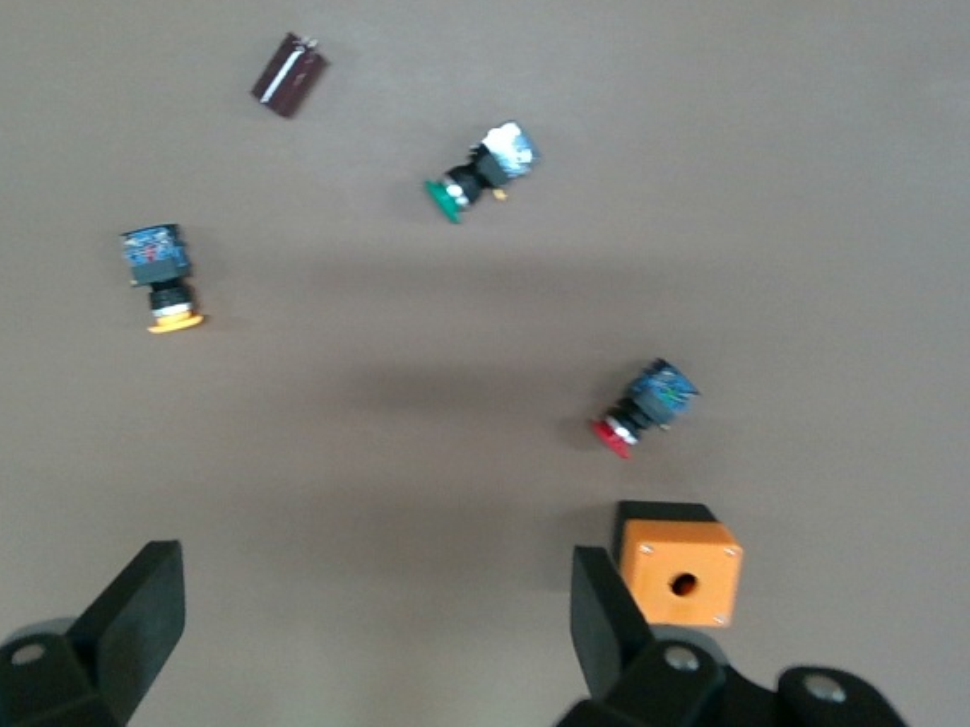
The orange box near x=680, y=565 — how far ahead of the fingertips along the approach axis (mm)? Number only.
312
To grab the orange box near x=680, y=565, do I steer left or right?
right
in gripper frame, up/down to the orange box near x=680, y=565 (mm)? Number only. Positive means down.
+162
